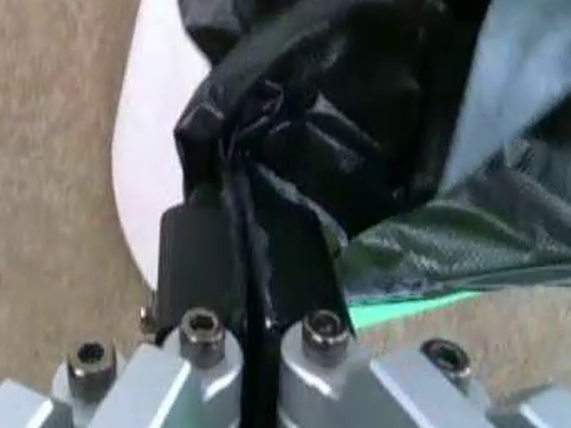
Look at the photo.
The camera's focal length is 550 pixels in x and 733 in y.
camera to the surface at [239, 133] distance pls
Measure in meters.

0.132 m

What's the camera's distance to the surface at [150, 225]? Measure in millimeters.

321 mm

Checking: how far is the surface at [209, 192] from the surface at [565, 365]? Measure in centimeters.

48.4 cm

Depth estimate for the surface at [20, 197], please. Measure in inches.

13.8 in

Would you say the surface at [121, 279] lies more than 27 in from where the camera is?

nope

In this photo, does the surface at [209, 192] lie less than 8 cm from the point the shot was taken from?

nope

